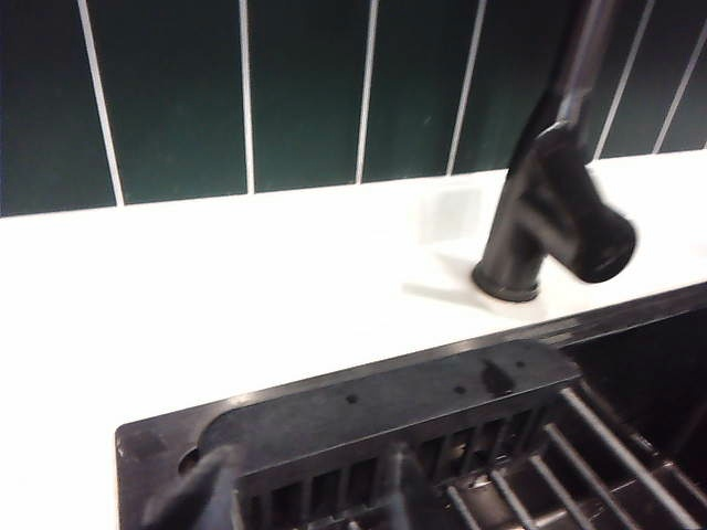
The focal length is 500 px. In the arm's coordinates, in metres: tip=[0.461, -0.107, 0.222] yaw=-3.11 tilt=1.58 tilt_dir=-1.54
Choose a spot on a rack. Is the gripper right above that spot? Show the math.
Rack: at (442, 425)
Going straight down, the gripper lands: below the picture
Gap right in the picture ≈ 0.053 m
Gap up in the picture ≈ 0.125 m
Picture right, in the arm's axes = (cos(yaw), sin(yaw)) = (cos(-3.11), sin(-3.11)) = (-1.000, -0.032)
Picture up, in the arm's axes = (-sin(yaw), cos(yaw)) = (0.032, -1.000)
Move = gap right × picture right + gap up × picture up = 0.053 × (-1.000, -0.032) + 0.125 × (0.032, -1.000) = (-0.049, -0.127) m
Target = tip + move = (0.461, -0.107) + (-0.049, -0.127) = (0.412, -0.234) m
Length of the move = √((-0.049)² + (-0.127)²) = 0.136 m
Lined up (within 0.02 m)? 0.136 ≥ 0.02, so no
